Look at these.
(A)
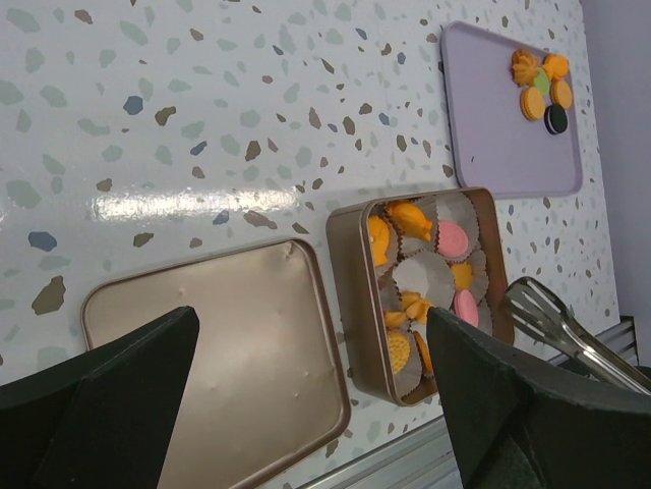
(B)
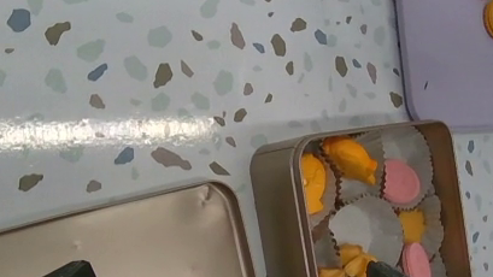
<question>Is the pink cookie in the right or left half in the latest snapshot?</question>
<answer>right</answer>
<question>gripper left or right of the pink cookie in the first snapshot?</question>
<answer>left</answer>
